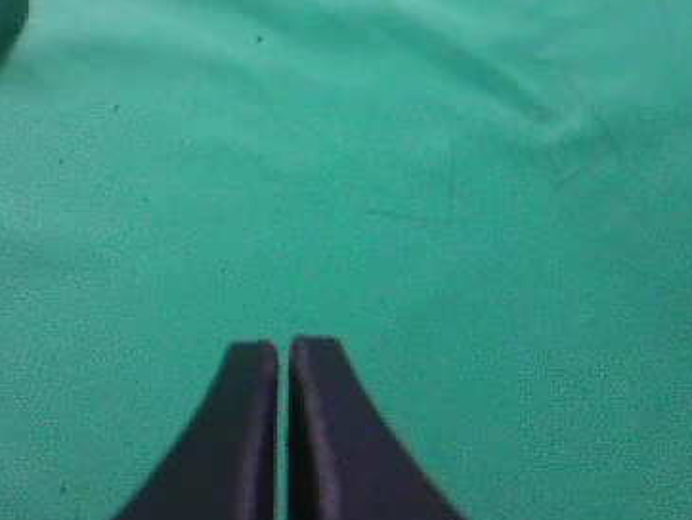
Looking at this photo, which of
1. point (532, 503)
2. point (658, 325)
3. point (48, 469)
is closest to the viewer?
point (48, 469)

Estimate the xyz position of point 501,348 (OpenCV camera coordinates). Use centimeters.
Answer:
(4.8, 2.7, 30.2)

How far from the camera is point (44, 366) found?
27.5cm

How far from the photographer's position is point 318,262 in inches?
11.69

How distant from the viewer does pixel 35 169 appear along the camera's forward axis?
0.29 meters

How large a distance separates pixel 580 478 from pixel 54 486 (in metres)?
0.15

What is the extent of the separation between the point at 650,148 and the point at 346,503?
0.889 feet

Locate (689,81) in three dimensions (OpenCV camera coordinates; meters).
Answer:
(0.120, -0.063, 0.336)

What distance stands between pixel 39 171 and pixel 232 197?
61 millimetres

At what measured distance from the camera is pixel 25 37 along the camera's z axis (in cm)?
29.6

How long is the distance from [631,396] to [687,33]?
132mm

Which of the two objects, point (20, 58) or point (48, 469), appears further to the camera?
point (20, 58)

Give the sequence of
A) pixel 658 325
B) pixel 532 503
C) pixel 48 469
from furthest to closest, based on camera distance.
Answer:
pixel 658 325 > pixel 532 503 > pixel 48 469

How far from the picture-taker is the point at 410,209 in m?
0.31

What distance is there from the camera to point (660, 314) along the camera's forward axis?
1.029 ft

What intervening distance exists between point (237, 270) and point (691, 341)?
14.6cm

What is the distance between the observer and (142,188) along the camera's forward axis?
292mm

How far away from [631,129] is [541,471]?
0.390ft

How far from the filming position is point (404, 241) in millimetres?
304

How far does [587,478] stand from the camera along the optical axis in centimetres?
29.8

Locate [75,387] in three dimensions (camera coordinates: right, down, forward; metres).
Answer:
(-0.079, 0.037, 0.275)

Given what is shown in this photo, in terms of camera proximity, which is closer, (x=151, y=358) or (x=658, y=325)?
(x=151, y=358)
